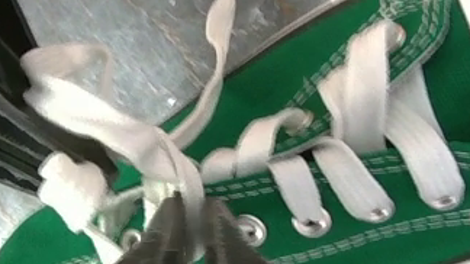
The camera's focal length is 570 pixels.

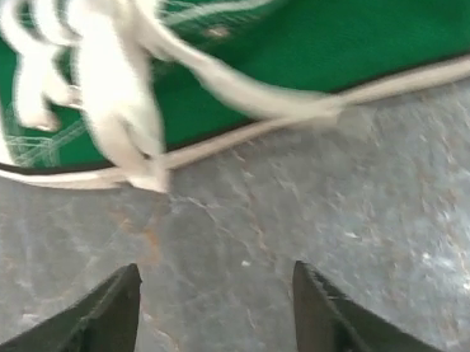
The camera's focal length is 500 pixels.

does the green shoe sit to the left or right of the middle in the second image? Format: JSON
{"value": "left"}
